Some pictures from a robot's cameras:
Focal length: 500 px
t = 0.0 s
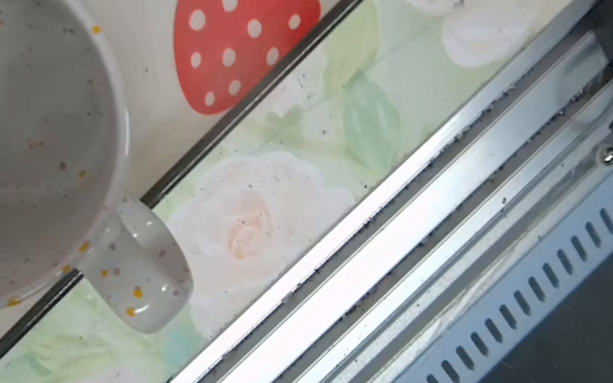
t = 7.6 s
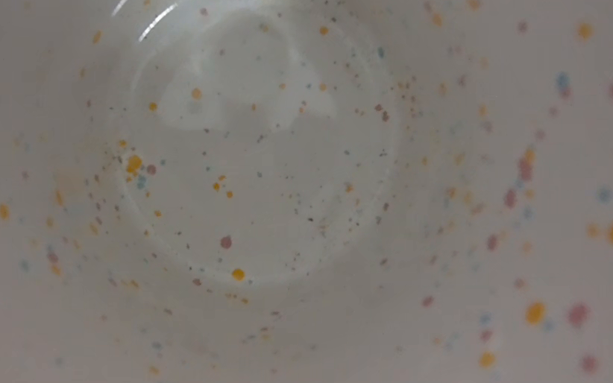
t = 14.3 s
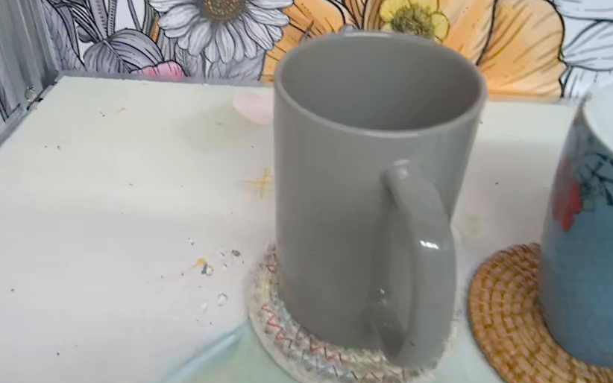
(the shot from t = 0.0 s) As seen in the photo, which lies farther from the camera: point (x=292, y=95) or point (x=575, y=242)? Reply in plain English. Point (x=575, y=242), I'd say.
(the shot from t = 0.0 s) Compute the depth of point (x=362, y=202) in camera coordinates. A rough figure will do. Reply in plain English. Depth: 259 millimetres.
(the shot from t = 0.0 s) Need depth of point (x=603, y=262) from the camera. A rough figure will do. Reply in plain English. Roughly 313 millimetres.
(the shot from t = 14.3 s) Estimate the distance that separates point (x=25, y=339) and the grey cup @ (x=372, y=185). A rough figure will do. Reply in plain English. Roughly 187 millimetres in a straight line.
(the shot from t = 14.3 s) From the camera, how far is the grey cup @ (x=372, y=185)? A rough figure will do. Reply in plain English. That's 179 millimetres.
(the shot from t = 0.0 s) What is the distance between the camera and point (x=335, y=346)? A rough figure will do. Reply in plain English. Roughly 273 millimetres from the viewpoint.
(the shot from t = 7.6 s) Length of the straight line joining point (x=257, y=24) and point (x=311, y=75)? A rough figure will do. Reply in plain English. The distance is about 18 millimetres.
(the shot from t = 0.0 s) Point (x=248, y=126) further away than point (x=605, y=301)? No.
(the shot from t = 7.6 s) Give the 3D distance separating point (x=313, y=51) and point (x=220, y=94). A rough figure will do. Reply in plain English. 26 millimetres
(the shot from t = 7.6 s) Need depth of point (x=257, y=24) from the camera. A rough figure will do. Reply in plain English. It's roughly 124 millimetres from the lens.
